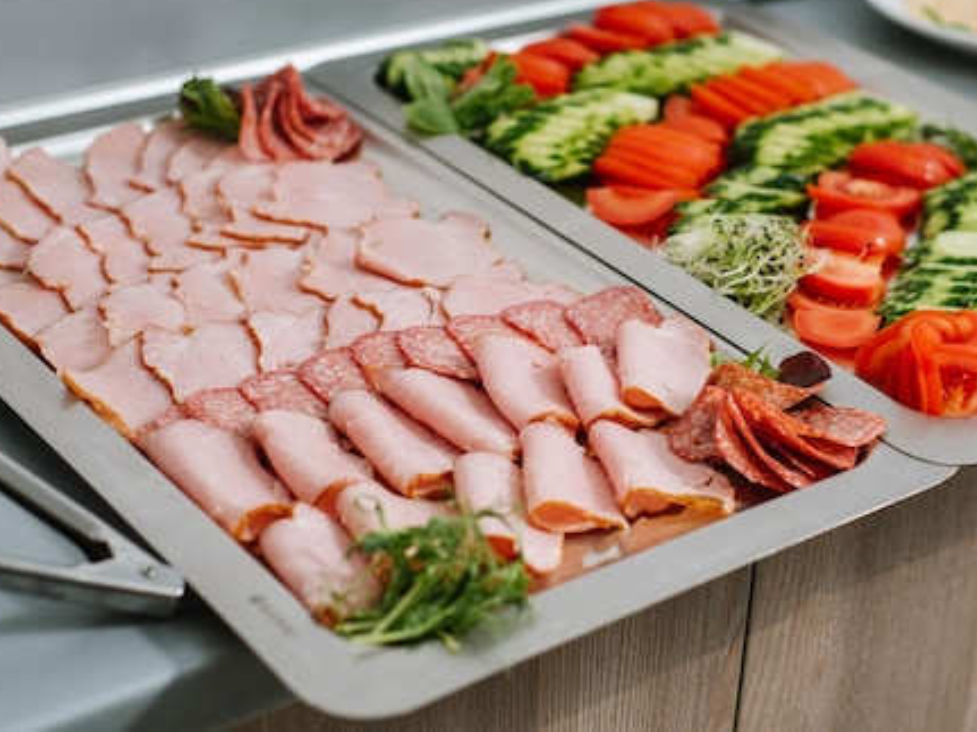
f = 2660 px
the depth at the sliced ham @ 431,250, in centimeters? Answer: Somewhere near 145 cm.
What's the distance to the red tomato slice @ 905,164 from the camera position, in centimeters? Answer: I'd estimate 159 cm.
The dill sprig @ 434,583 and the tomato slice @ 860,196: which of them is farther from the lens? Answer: The tomato slice is more distant.
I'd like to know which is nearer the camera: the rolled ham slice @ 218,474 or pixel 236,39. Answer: That's the rolled ham slice @ 218,474.
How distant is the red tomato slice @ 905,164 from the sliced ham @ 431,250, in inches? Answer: Roughly 12 in in a straight line.
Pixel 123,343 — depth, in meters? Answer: It's about 1.36 m away.
